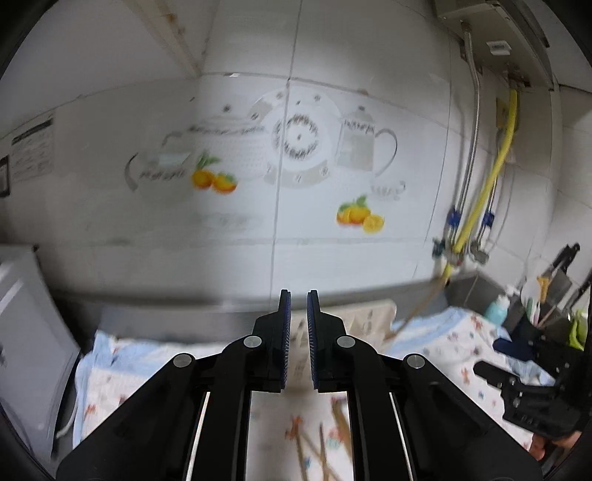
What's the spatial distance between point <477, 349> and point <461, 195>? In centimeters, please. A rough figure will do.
39 centimeters
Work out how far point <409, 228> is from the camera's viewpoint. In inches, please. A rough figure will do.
17 inches
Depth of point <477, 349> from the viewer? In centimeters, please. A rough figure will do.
40 centimeters
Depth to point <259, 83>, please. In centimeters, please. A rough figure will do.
26 centimeters
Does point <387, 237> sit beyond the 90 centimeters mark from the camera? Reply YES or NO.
NO
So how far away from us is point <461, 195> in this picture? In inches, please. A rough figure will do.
15 inches
